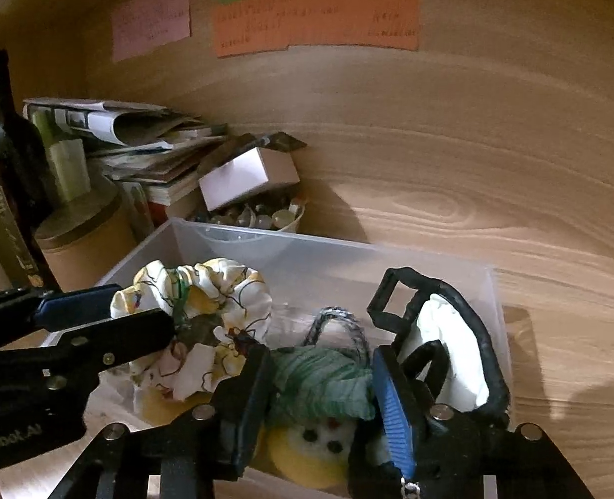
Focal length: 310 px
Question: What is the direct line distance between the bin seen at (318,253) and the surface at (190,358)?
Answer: Approx. 11.9cm.

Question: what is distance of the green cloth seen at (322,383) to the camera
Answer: Approx. 12.4cm.

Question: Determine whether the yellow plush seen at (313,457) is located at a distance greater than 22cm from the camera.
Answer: No.

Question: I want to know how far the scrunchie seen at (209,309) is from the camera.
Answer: Approx. 14.5cm.

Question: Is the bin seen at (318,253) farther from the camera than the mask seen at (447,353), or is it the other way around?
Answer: The bin.

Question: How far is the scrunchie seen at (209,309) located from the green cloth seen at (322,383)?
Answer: Approx. 6.6cm.

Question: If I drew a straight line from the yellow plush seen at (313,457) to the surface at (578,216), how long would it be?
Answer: Approx. 31.6cm.

